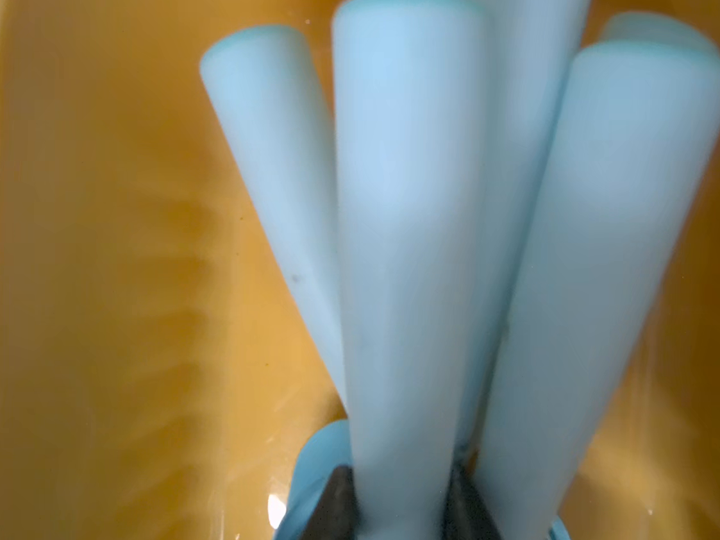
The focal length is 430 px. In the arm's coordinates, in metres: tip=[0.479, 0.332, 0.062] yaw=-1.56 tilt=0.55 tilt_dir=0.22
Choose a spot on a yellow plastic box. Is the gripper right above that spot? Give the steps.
Yellow plastic box: at (88, 272)
Where the gripper would land: (399, 501)
Offset right in the image ~ -0.069 m
Offset up in the image ~ 0.047 m
Image right, in the arm's axes = (cos(yaw), sin(yaw)) = (cos(-1.56), sin(-1.56)) = (0.011, -1.000)
Image up, in the arm's axes = (-sin(yaw), cos(yaw)) = (1.000, 0.011)
Move = offset right * image right + offset up * image up = -0.069 * (0.011, -1.000) + 0.047 * (1.000, 0.011) = (0.046, 0.070) m
Target = tip + move = (0.479, 0.332) + (0.046, 0.070) = (0.525, 0.402) m
Distance to move = sqrt(0.046**2 + 0.070**2) = 0.084 m
Lined up (within 0.02 m)? 0.084 >= 0.02, so no
